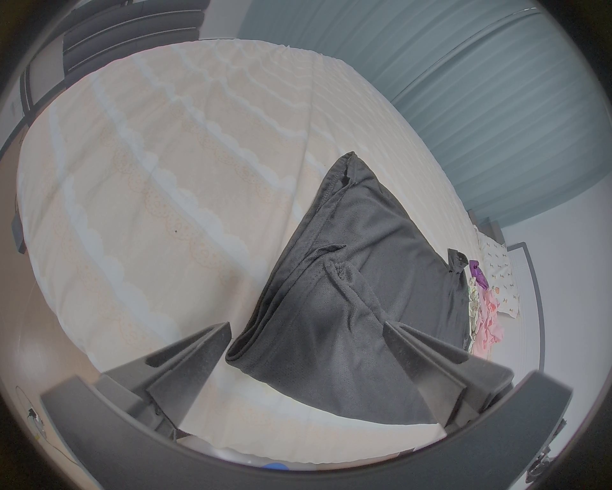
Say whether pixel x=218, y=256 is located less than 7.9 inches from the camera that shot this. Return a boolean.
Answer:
true
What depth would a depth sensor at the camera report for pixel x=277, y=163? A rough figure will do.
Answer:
7 inches
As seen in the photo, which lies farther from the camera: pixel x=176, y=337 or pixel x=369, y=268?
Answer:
pixel x=369, y=268
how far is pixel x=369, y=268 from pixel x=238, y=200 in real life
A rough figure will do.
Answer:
6 inches
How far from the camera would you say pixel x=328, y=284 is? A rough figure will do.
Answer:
6 inches
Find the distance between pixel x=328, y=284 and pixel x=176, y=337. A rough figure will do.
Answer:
5 inches
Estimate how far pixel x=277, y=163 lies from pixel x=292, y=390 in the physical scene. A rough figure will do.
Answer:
8 inches
